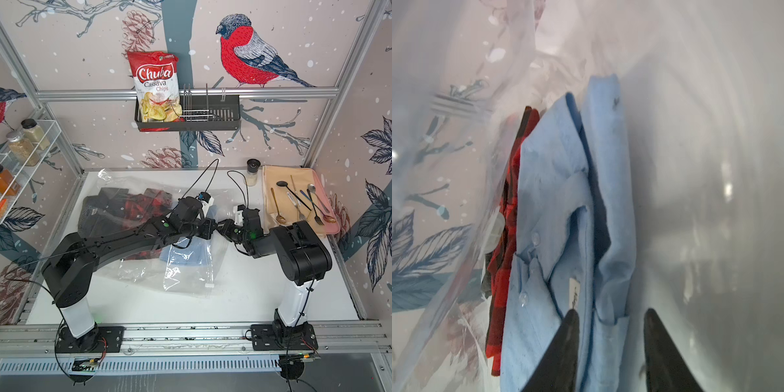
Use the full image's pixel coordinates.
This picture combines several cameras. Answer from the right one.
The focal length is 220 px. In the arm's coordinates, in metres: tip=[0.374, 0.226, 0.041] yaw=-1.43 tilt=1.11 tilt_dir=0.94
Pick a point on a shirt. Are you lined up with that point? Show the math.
Shirt: pixel (557, 210)
Spot straight below the gripper: (657, 308)
Offset right in the image ≈ -0.056 m
Offset up in the image ≈ 0.051 m
Image right, in the arm's axes = (cos(yaw), sin(yaw)) = (cos(-1.43), sin(-1.43)) = (0.140, -0.990)
Image up, in the arm's axes = (-sin(yaw), cos(yaw)) = (0.990, 0.140)
Move = offset right · image right + offset up · image up = -0.056 · (0.140, -0.990) + 0.051 · (0.990, 0.140) = (0.043, 0.063) m
Target = tip + move = (0.374, 0.226) + (0.043, 0.063) = (0.417, 0.289) m
Length of the move = √(0.043² + 0.063²) = 0.076 m
Lined up (within 0.02 m)? 0.076 ≥ 0.02, so no
